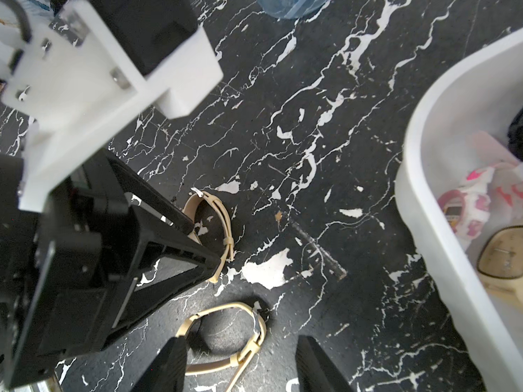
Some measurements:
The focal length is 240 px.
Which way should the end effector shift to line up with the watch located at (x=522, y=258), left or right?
Right.
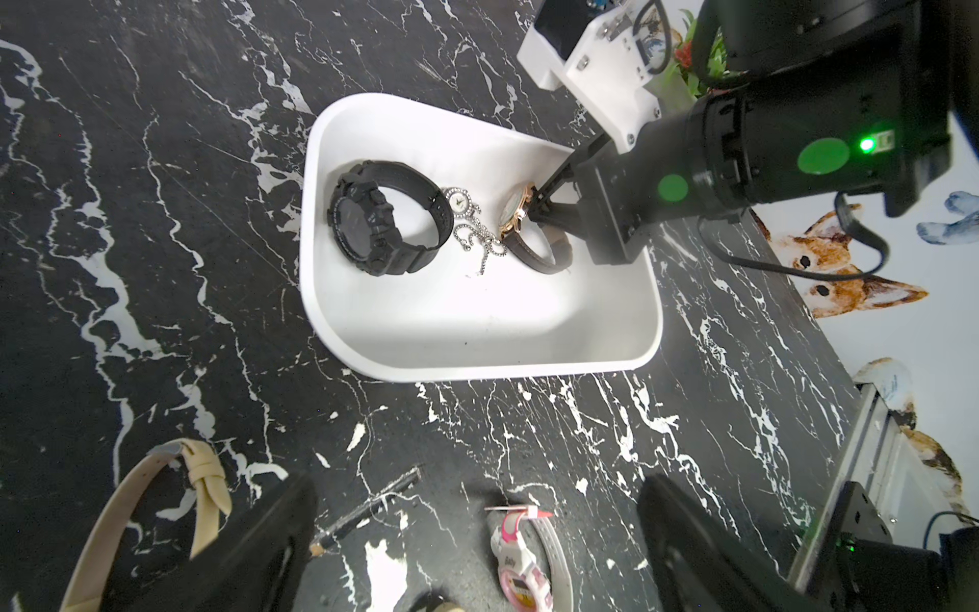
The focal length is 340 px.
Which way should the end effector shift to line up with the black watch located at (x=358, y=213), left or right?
Left.
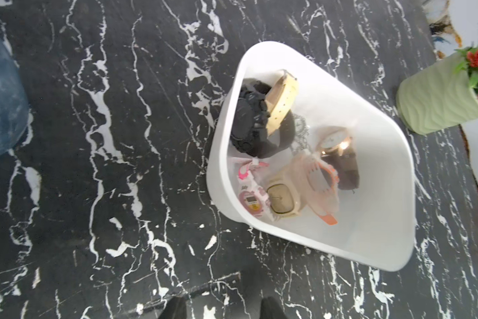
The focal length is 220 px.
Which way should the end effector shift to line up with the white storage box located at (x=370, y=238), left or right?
Right.
